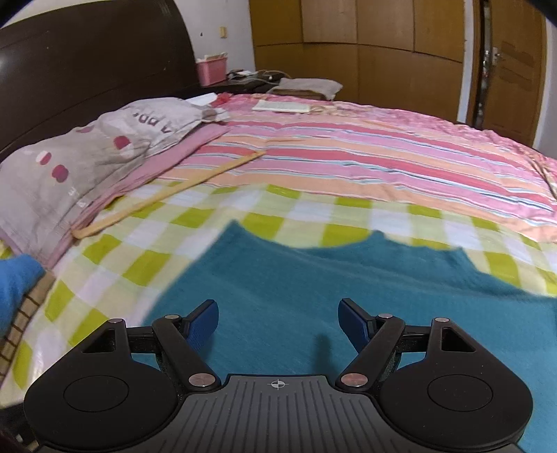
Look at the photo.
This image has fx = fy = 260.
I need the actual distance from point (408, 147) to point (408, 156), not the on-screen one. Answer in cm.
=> 6.5 centimetres
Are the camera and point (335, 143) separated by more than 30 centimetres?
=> yes
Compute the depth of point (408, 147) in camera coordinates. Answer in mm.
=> 546 millimetres
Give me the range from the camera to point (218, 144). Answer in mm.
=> 628 millimetres
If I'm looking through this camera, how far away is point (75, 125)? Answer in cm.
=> 57.8 centimetres
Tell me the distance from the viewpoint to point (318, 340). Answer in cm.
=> 17.7 centimetres
